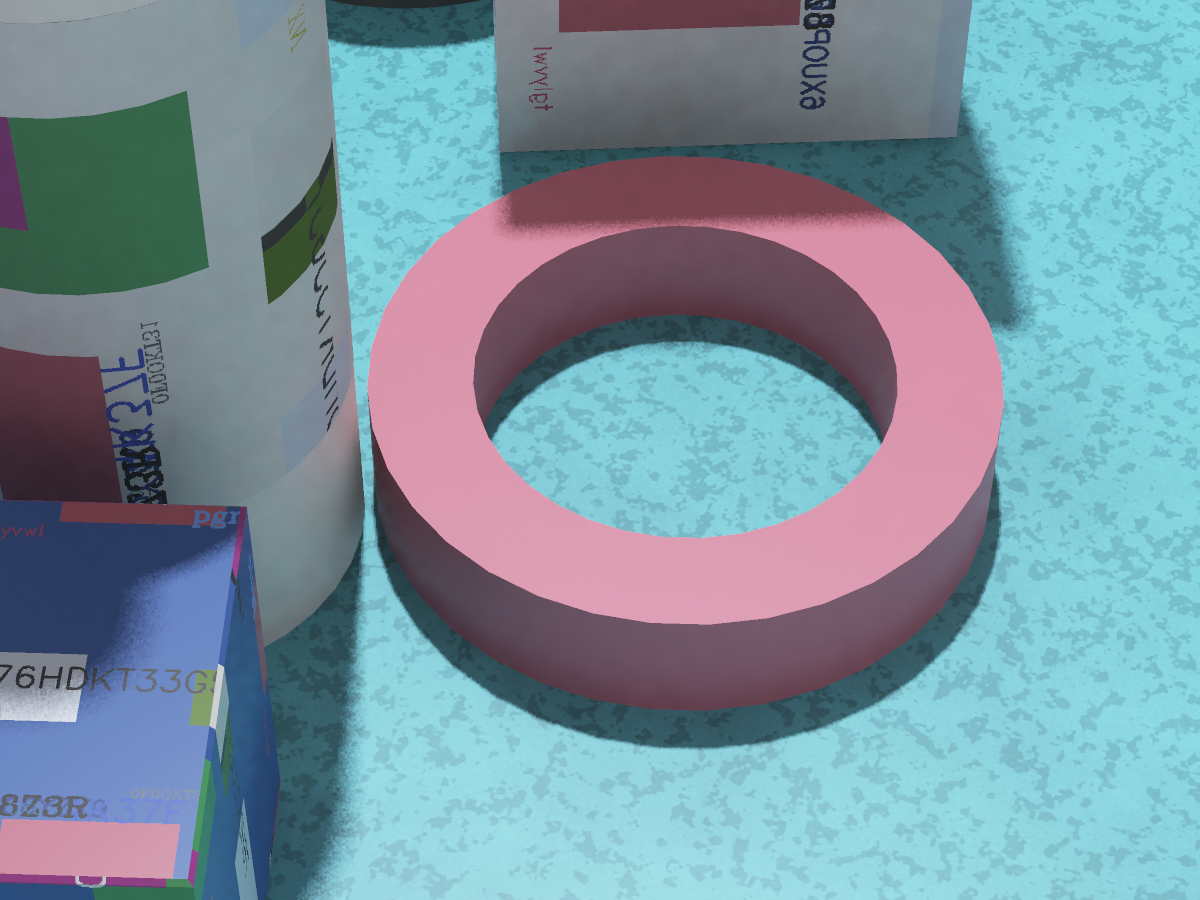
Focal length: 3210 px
Along the viewing direction, how far away is the spot at [101, 244]?
approx. 481 millimetres
Is the spot at [943, 111] or is the spot at [718, 732] the farther one from the camera?
the spot at [943, 111]
Less than 900 millimetres between the lens and the spot at [65, 713]?
yep
In terms of distance from the camera, does the spot at [341, 488] exceed the spot at [145, 653]?
yep
Need depth of the spot at [558, 314] from the camera.
approx. 607 millimetres
